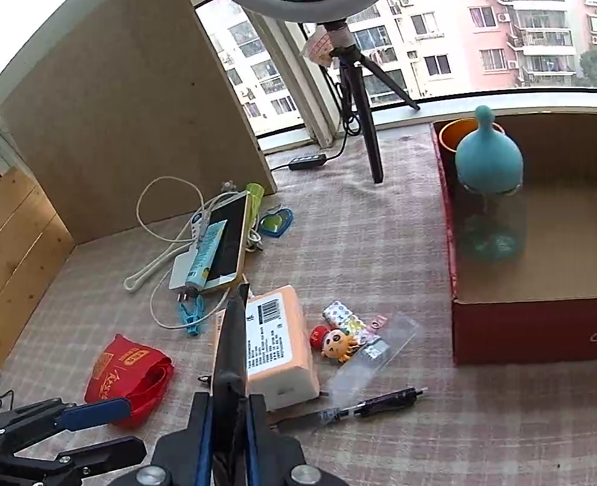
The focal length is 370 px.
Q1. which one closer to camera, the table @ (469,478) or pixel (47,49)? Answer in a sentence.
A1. Looking at the table @ (469,478) and pixel (47,49), the camera sits closer to the table @ (469,478).

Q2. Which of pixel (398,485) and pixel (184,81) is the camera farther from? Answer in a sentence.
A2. Out of pixel (398,485) and pixel (184,81), the one further from the camera is pixel (184,81).

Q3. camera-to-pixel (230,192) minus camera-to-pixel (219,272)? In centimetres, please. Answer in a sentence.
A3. The offset in depth of pixel (230,192) relative to pixel (219,272) is 8.5 cm.

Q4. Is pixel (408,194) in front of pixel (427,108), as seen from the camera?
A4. Yep.

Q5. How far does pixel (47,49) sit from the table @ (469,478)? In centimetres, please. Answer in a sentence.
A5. From the table @ (469,478) to pixel (47,49) it is 80.8 cm.

